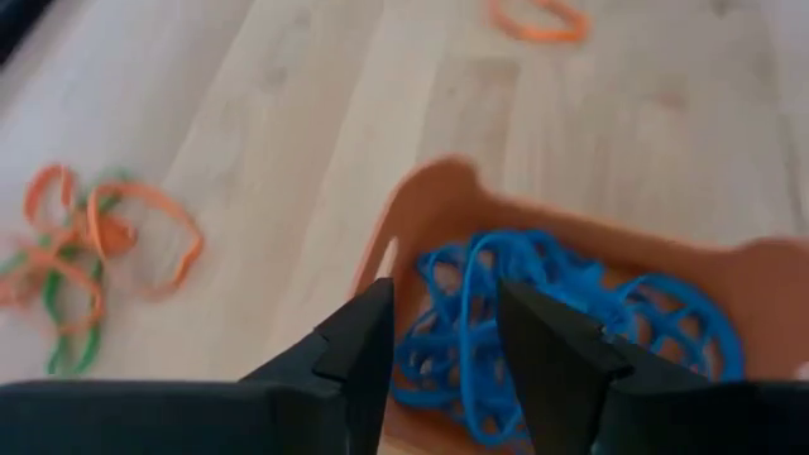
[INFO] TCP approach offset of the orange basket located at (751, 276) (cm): 3.8
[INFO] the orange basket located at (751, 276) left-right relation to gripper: right
